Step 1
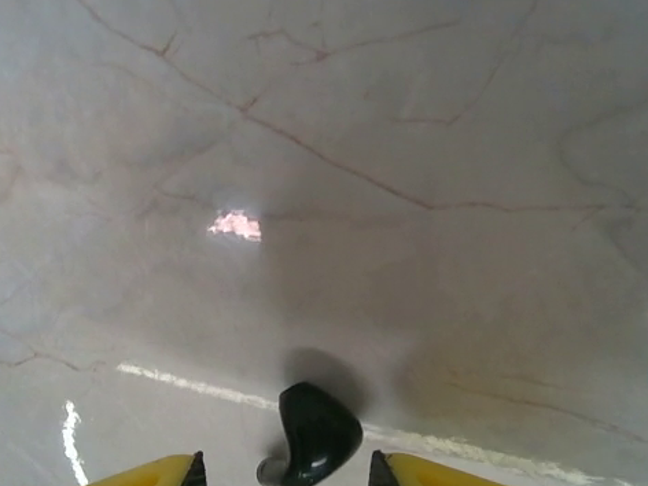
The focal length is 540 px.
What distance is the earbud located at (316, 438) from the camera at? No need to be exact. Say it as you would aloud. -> ninety-two millimetres
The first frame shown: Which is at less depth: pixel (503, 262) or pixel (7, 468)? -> pixel (503, 262)
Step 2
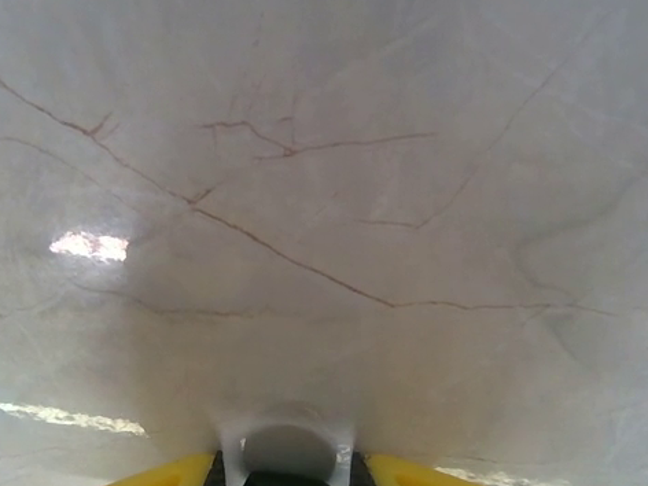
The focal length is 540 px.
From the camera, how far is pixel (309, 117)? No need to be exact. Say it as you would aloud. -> sixty-four millimetres
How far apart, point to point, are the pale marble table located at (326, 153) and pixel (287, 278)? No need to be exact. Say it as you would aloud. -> eighteen millimetres
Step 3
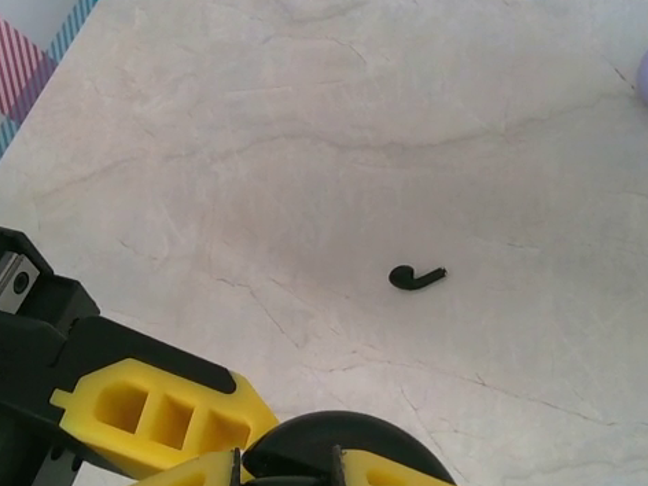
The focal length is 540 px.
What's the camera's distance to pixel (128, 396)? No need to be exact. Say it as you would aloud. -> one hundred fifteen millimetres
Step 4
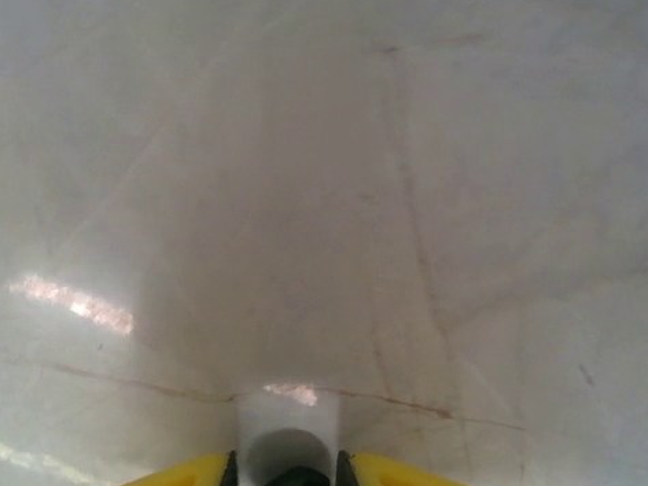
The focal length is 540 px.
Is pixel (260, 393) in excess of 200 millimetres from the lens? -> no
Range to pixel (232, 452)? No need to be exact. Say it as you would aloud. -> eighty-seven millimetres
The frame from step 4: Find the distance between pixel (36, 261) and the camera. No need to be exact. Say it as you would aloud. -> seventy-eight millimetres
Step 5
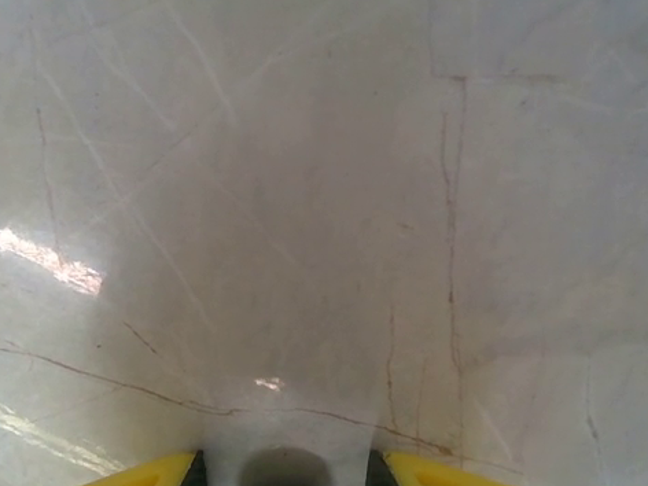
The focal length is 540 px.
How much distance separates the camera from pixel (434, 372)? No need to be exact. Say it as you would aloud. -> eighty-three millimetres
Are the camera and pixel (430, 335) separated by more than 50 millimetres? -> yes
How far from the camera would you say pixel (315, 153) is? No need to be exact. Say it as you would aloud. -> seventy millimetres
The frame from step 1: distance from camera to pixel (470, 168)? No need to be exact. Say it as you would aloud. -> seventy-five millimetres
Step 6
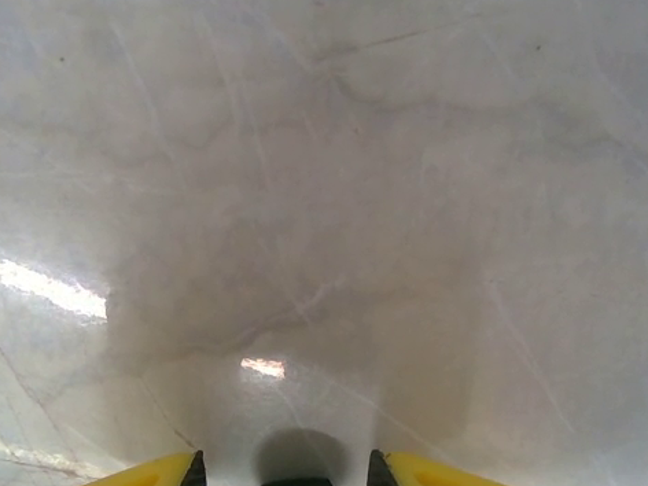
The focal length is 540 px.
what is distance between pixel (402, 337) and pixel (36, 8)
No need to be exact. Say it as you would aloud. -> sixty-eight millimetres
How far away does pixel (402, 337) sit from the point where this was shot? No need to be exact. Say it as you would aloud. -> eighty-five millimetres
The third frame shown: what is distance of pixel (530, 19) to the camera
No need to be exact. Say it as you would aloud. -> three hundred sixty-five millimetres
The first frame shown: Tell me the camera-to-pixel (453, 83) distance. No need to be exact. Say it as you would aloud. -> seventy-one millimetres
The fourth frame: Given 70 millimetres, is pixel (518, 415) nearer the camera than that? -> no
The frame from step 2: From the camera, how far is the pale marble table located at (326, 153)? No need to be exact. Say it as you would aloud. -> sixty-six millimetres
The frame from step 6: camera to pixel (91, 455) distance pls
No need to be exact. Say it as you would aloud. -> ninety-one millimetres
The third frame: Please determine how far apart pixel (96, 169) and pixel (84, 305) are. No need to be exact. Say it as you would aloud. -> three hundred seventy millimetres
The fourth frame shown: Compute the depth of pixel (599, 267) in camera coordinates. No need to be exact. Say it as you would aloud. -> eighty-four millimetres
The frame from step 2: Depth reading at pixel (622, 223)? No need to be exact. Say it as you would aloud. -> seventy-one millimetres
